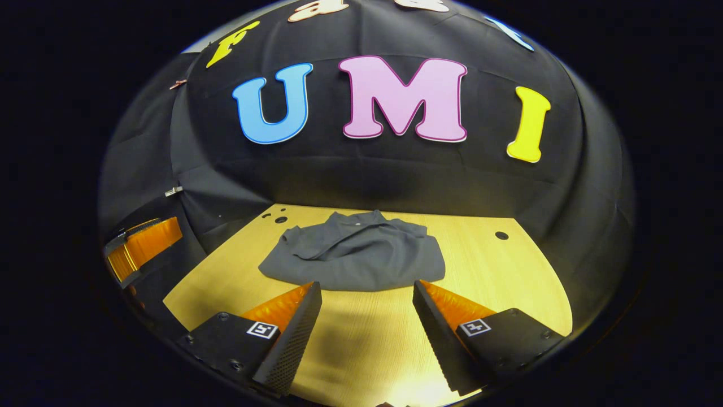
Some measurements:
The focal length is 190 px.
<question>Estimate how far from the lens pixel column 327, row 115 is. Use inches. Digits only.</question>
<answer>18</answer>
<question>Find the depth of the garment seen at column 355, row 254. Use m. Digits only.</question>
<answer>0.47</answer>
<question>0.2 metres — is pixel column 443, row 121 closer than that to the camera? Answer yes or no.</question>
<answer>No.</answer>
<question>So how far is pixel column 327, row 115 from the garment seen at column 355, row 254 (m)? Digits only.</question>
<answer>0.45</answer>
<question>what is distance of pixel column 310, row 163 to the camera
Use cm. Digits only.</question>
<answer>58</answer>
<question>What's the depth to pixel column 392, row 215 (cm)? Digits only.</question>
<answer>68</answer>
